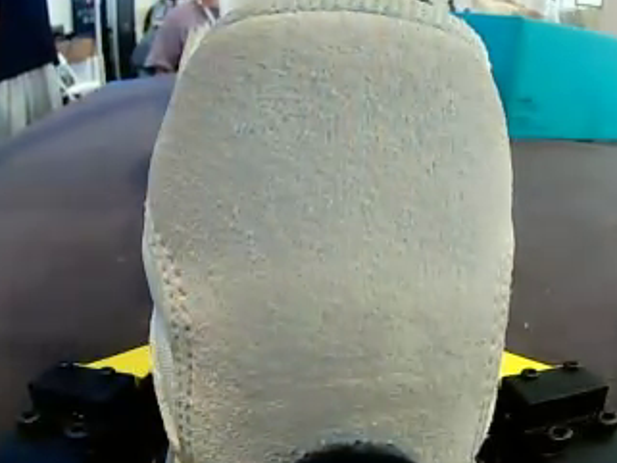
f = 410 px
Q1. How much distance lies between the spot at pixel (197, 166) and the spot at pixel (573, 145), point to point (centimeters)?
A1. 47.5 centimeters.

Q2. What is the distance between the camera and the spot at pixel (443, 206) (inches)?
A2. 2.4 inches.

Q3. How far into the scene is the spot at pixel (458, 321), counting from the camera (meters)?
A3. 0.061 meters.

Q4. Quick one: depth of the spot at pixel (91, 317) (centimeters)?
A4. 17.0 centimeters.

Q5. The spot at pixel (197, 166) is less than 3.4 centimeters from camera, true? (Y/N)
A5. N.

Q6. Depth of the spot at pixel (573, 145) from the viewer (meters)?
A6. 0.393 meters.

